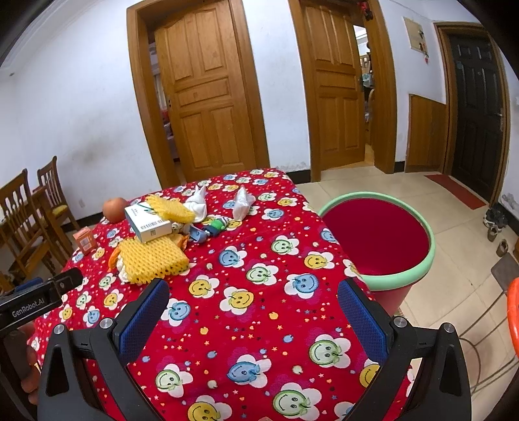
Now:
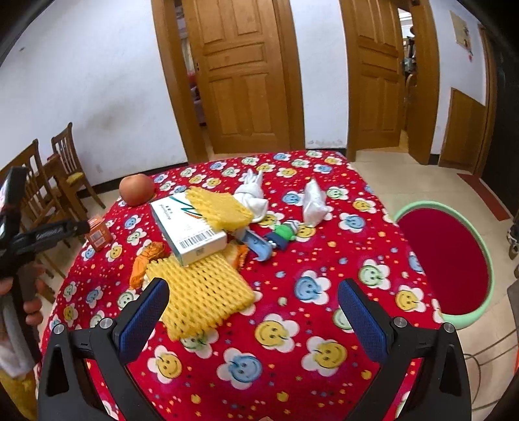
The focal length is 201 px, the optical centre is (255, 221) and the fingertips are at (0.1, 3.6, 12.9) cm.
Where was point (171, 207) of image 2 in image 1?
[137, 209]
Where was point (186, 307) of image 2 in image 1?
[140, 263]
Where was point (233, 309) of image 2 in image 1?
[171, 265]
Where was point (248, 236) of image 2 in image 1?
[192, 230]
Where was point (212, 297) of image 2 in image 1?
[158, 259]
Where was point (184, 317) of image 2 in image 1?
[138, 268]
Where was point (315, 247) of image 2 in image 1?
[240, 233]
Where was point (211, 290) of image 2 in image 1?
[158, 255]
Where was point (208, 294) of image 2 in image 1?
[156, 257]
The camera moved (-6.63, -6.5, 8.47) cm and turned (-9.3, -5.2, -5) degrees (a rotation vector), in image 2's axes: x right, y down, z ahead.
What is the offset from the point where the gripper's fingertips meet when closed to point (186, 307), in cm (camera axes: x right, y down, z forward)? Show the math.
Match in image 1: (140, 263)
Lens distortion: significant, but it mostly cancels in the depth
With the camera's turn undone = (140, 263) rotated by (9.3, 5.2, 5) degrees = (163, 220)
Parallax in y = 220 − 307 = -87 px
Pixels from centre = 220 − 221 = -1 px
Depth = (focal length × move down − pixels from centre × move ahead) / parallax = (201 × (-6.5) − (-1) × 8.47) / (-87) = (-1306.5 − (-8.47)) / (-87) = -1298.03 / (-87) = 14.9 cm
Right of the camera ≈ -5.7 cm
Down from the camera ≈ 7.2 cm
From the fingertips = (right, down, depth) − fingertips = (-5.7, 7.2, 14.9) − (0.1, 3.6, 12.9) = (-5.8, 3.6, 2.0) cm
Between the fingers? no
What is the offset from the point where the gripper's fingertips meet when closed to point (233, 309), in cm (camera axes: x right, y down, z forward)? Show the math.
Match in image 1: (171, 265)
Lens distortion: small
With the camera's turn undone = (171, 265) rotated by (9.3, 5.2, 5) degrees = (191, 225)
Parallax in y = 225 − 309 = -84 px
Pixels from centre = 225 − 221 = 4 px
Depth = (focal length × move down − pixels from centre × move ahead) / parallax = (201 × (-6.5) − 4 × 8.47) / (-84) = (-1306.5 − 33.88) / (-84) = -1340.38 / (-84) = 16.0 cm
Right of the camera ≈ -1.9 cm
Down from the camera ≈ 7.6 cm
From the fingertips = (right, down, depth) − fingertips = (-1.9, 7.6, 16.0) − (0.1, 3.6, 12.9) = (-2.0, 4.0, 3.1) cm
Between the fingers? no
